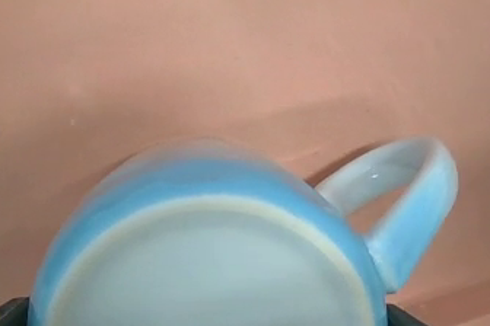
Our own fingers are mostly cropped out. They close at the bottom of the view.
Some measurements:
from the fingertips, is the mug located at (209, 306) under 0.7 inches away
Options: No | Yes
No
